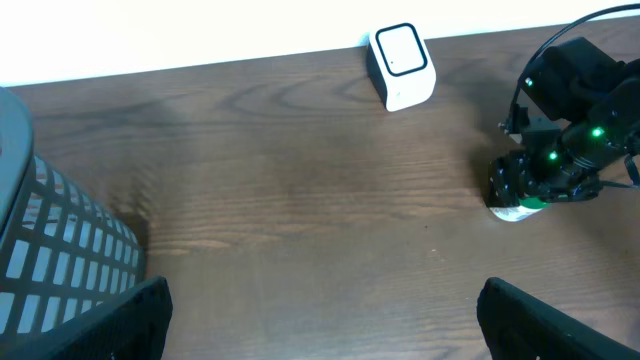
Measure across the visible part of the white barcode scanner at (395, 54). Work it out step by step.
Actual size ≈ 13.4 cm
Endpoints: (386, 27), (412, 104)
Size in pixels = sqrt((412 - 386)^2 + (104 - 27)^2) = 81 px
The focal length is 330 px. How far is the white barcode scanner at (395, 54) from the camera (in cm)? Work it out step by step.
Depth = focal length * actual size / size in pixels = 330 * 13.4 / 81 = 54.6 cm
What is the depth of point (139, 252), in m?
0.433
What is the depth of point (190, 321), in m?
0.434
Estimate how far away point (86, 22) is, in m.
0.508
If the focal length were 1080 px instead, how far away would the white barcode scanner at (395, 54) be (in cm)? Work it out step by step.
Depth = focal length * actual size / size in pixels = 1080 * 13.4 / 81 = 178.7 cm
